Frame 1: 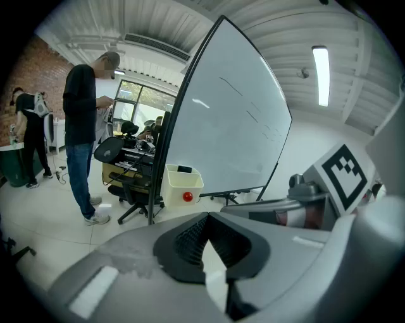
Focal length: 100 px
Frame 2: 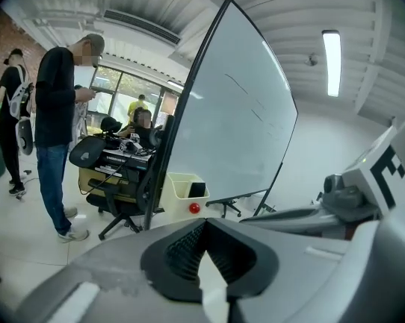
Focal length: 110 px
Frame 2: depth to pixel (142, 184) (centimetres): 80
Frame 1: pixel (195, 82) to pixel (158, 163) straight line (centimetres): 29
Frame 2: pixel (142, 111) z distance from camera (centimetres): 150
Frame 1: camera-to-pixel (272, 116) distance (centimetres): 54
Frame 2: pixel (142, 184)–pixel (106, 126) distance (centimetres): 59
